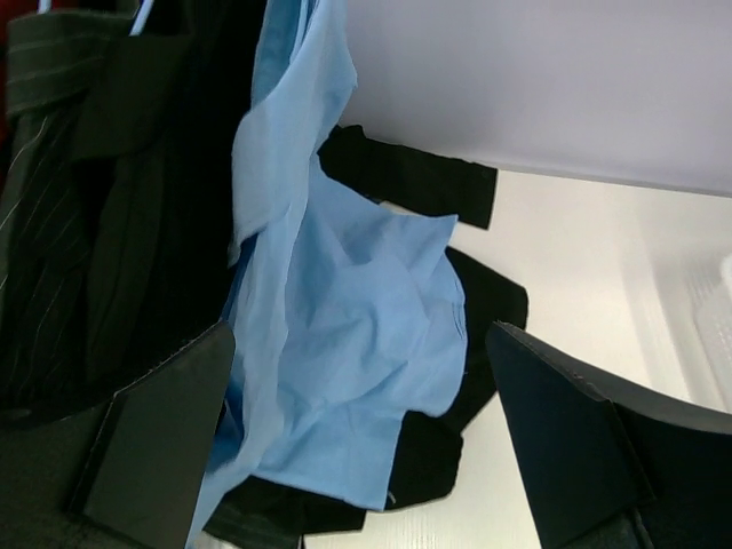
### If you stretched a string from the spot at pixel (391, 106) straight to the spot at pixel (700, 478), how long would it be (cm)? Format: JSON
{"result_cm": 64.7}

### Range to the spot at pixel (606, 391) (cm)? Format: JSON
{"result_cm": 8.8}

### i need the depth for the spot at pixel (316, 325)
Measure in cm. Format: JSON
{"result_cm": 47.3}

### Guess how far the spot at pixel (413, 72) is from the lens. Measure in cm. Format: JSON
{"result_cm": 58.7}

